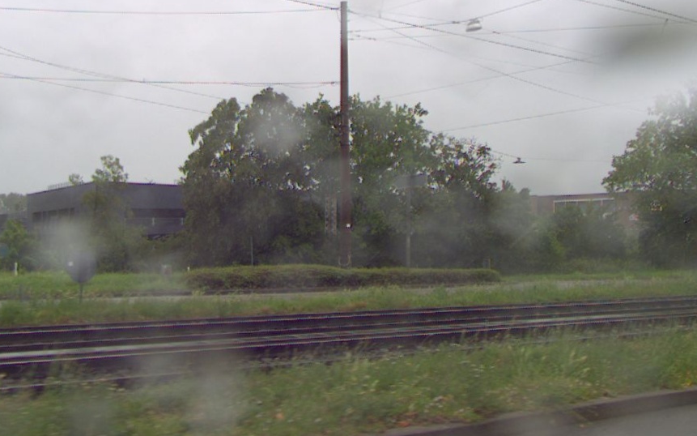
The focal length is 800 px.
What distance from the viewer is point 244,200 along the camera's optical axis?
48412mm

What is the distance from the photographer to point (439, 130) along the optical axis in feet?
181

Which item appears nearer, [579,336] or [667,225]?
[579,336]

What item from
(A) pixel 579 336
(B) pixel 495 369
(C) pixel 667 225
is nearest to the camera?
(B) pixel 495 369

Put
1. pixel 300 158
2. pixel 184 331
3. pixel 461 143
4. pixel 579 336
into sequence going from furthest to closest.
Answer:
1. pixel 461 143
2. pixel 300 158
3. pixel 184 331
4. pixel 579 336

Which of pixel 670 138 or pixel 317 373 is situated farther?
pixel 670 138

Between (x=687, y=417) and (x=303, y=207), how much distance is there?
48.2 meters

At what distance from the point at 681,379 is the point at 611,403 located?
46.1 inches

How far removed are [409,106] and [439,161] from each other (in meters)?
5.26

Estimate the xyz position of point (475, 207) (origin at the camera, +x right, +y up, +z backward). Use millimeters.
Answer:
(8315, 665, -55797)

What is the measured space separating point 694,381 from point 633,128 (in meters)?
61.3

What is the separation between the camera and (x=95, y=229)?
58.6 meters

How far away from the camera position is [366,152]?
51532 millimetres

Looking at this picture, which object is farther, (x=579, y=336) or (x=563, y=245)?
(x=563, y=245)

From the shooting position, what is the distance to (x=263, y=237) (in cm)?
5066

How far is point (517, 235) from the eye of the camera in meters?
57.5

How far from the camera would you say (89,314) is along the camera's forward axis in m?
12.9

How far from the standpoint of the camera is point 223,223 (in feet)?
162

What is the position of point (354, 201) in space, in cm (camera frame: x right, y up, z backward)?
(23, 101, -5181)

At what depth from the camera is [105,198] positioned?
194 ft

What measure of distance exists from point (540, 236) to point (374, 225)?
13.1 metres

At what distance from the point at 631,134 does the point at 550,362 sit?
62.0 m

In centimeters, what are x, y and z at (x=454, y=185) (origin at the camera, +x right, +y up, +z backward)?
(701, 210, -5638)
